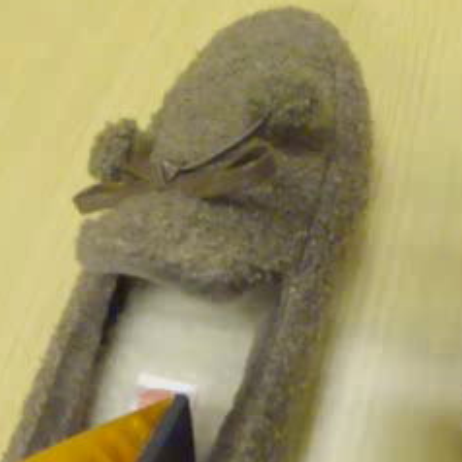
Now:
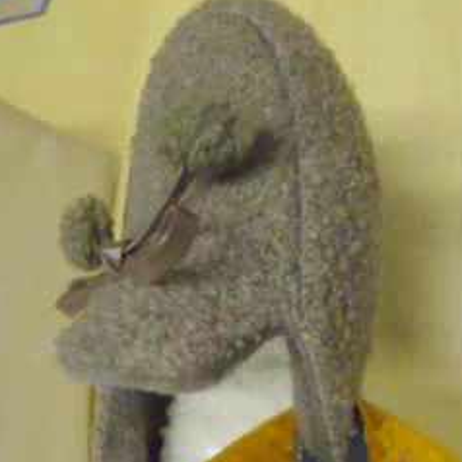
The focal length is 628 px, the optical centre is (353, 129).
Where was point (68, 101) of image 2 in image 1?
out of view
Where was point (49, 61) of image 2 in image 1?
out of view
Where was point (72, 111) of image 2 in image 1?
out of view
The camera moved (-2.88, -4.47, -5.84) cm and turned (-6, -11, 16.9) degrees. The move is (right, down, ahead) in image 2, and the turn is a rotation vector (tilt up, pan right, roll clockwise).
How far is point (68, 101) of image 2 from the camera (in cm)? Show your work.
In image 1: out of view, so can't triangulate
Estimated depth ≈ 41.8 cm
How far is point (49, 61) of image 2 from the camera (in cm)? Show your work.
In image 1: out of view, so can't triangulate
Estimated depth ≈ 44.7 cm
